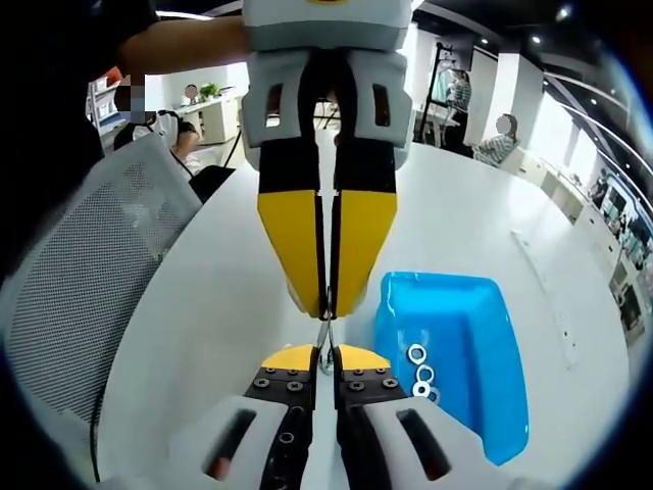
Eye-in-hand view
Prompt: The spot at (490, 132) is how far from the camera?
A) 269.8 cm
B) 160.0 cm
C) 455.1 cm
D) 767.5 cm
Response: A

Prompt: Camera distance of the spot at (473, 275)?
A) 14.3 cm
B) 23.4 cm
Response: B

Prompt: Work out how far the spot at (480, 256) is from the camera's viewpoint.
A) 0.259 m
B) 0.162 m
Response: A

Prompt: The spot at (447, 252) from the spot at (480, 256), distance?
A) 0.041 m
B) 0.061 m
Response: B

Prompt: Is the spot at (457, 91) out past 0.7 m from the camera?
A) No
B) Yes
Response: B

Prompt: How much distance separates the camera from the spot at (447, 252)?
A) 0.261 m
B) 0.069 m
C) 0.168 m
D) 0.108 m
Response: A

